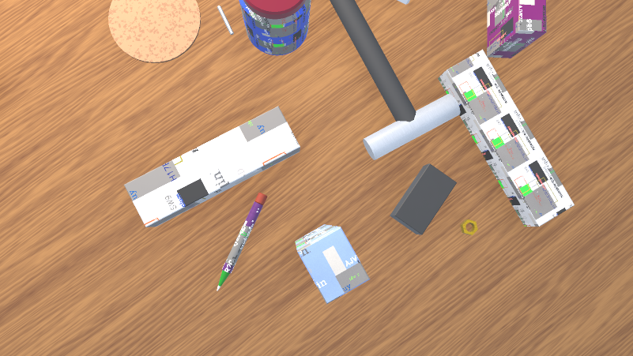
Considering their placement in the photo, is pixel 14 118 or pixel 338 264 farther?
pixel 14 118

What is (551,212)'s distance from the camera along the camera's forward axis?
1.865 ft

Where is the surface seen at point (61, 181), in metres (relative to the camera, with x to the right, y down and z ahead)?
(-0.278, 0.004, 0.584)

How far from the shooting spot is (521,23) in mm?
531

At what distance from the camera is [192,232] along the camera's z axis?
586mm

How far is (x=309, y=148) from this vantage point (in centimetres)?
60.0

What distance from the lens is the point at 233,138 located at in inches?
21.79

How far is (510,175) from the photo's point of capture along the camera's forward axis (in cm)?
57.0

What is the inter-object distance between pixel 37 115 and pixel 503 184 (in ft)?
1.714

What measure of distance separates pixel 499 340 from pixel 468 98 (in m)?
0.273

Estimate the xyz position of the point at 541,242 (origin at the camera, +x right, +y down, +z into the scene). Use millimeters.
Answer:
(258, 74, 604)

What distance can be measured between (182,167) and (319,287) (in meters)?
0.228

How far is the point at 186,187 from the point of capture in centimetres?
54.7

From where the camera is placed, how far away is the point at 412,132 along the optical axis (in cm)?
58.1

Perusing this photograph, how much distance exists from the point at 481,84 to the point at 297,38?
20.6 centimetres
